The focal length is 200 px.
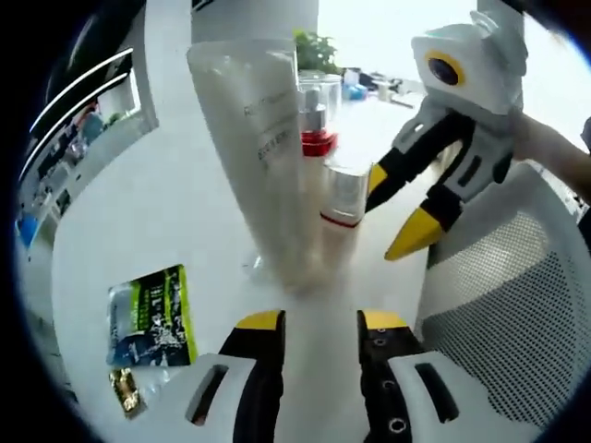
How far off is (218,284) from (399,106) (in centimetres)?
93.7

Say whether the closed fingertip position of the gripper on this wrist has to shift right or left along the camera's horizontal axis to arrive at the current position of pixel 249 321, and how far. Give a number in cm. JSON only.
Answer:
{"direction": "left", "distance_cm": 3.1}

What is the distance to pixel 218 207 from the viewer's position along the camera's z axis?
25.5 centimetres

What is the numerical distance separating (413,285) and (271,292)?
14.5cm

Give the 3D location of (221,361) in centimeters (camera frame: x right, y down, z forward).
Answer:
(-3.7, 5.3, 5.8)

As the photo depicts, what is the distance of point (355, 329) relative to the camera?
15.5 centimetres

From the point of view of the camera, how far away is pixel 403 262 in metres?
0.199

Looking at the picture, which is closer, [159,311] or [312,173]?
[312,173]

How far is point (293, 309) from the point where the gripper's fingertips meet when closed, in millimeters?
53

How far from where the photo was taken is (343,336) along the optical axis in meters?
0.151

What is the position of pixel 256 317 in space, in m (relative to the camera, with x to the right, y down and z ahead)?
(-0.031, 0.048, 0.093)

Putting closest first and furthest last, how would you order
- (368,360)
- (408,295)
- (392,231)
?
(368,360) < (408,295) < (392,231)

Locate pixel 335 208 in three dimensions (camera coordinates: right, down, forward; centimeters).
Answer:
(1.3, -1.2, 12.3)

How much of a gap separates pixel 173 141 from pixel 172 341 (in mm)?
599

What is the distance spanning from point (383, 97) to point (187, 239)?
1.034 meters

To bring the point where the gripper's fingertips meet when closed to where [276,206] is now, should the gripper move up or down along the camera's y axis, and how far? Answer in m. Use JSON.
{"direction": "up", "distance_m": 0.060}

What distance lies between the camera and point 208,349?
135 millimetres

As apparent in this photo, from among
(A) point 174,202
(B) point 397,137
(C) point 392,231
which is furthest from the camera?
(A) point 174,202

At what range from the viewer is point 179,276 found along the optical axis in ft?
0.596

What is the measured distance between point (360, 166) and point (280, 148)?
0.050 m

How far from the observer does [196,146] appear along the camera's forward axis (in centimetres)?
40.9

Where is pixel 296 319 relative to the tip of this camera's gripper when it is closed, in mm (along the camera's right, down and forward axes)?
(-13, 33, 37)

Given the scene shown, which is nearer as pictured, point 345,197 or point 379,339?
point 379,339

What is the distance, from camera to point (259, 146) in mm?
66

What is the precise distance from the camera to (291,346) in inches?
5.71

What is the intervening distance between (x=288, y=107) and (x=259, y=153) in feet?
0.095
